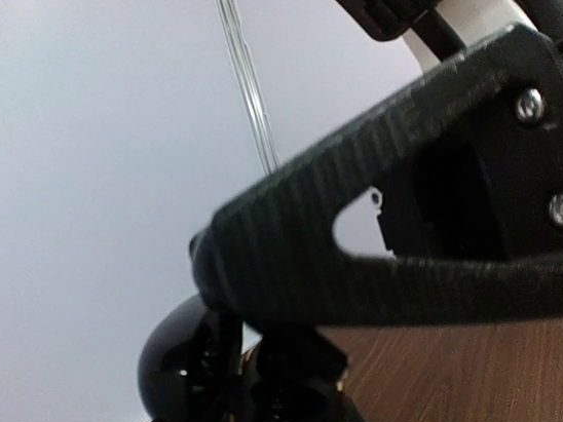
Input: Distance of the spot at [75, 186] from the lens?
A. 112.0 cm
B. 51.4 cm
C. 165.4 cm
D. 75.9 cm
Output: B
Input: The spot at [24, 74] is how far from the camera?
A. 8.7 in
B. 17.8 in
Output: B
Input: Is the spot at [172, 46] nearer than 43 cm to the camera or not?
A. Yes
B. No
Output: B
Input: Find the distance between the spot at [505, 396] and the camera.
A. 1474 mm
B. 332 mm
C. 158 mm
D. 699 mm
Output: B
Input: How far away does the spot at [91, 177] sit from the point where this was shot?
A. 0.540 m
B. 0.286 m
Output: A
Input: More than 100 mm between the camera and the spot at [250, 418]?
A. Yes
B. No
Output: B
